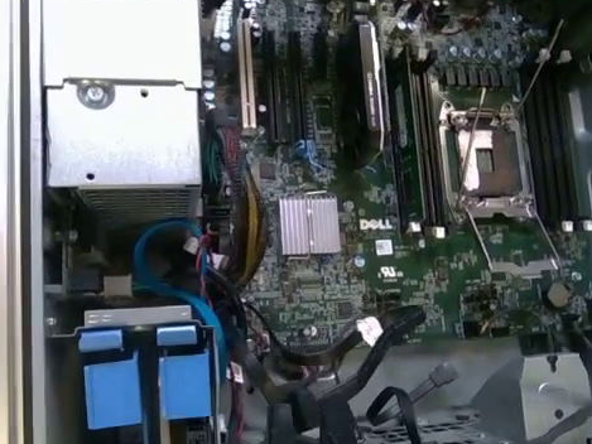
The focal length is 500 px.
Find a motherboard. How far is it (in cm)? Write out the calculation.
Pixel: (486, 274)
Opposite edges: (390, 1), (427, 338)
Size in pixels = sqrt((427 - 390)^2 + (338 - 1)^2) = 339 px
Physical size ≈ 26.9 cm
Distance from the camera = focal length * physical size / size in pixels = 500 * 26.9 / 339 = 39.7 cm
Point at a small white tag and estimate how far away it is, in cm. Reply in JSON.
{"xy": [383, 245], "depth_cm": 37.9}
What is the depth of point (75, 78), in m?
0.207
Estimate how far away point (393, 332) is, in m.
0.370
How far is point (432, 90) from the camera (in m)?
0.400
